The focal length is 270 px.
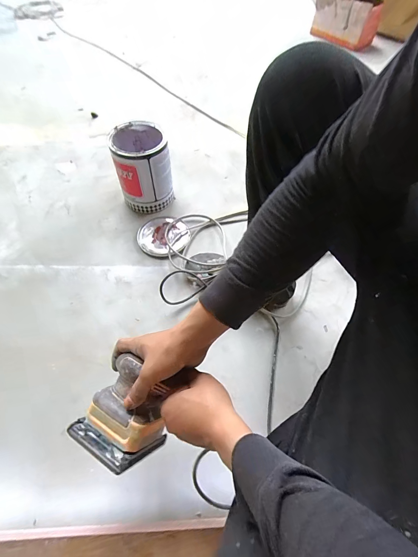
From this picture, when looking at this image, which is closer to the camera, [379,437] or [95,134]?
[379,437]

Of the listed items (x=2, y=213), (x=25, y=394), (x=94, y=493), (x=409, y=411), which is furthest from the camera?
(x=2, y=213)

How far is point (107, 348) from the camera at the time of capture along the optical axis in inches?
24.04

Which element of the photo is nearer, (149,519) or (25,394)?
(149,519)

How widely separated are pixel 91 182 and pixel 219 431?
0.865 metres

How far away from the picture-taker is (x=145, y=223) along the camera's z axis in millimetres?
811

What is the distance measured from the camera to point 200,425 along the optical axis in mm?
317

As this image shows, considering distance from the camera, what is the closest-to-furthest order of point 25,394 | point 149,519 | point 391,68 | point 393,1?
point 391,68 < point 149,519 < point 25,394 < point 393,1

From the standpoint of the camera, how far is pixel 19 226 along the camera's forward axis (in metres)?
0.793

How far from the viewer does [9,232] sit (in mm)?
784

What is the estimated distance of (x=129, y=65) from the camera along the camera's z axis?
55.74 inches

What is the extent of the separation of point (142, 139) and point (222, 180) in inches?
11.61

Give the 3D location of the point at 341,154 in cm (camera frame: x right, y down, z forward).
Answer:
(13.1, -12.2, 26.7)

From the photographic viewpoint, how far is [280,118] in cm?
37.2

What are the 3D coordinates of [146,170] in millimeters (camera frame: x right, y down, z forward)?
(-168, -290, 729)

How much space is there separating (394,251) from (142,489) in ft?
1.947

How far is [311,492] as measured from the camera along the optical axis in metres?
0.232

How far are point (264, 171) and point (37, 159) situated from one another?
87.0 cm

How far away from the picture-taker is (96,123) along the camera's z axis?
1.053 meters

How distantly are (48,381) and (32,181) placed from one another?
0.666 metres

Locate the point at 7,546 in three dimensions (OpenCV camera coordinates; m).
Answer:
(-0.274, 0.364, 0.367)

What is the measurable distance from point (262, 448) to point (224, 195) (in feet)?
2.533

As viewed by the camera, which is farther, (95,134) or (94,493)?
(95,134)
